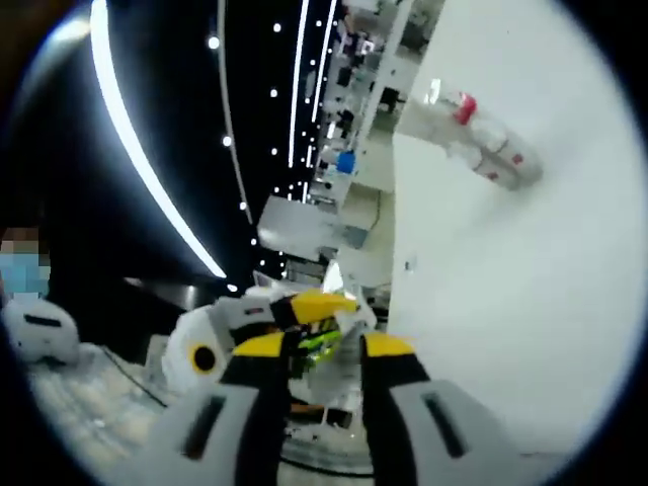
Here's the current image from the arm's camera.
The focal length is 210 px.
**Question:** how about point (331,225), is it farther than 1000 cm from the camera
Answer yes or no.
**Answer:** no

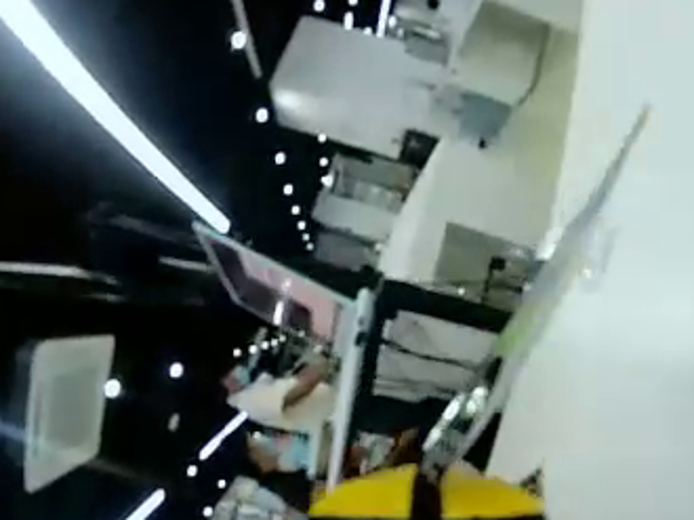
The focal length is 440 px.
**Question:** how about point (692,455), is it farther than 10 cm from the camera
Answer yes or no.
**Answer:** yes

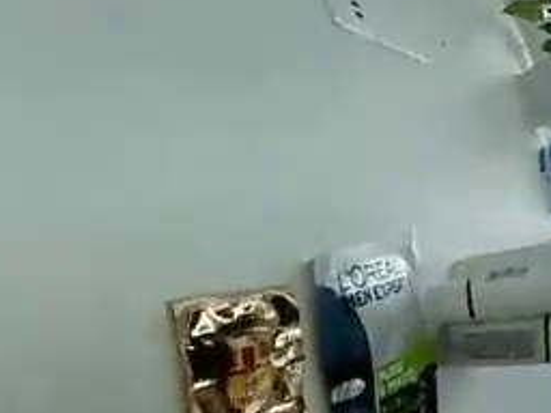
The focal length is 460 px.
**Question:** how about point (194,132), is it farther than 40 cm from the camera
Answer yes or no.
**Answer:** no

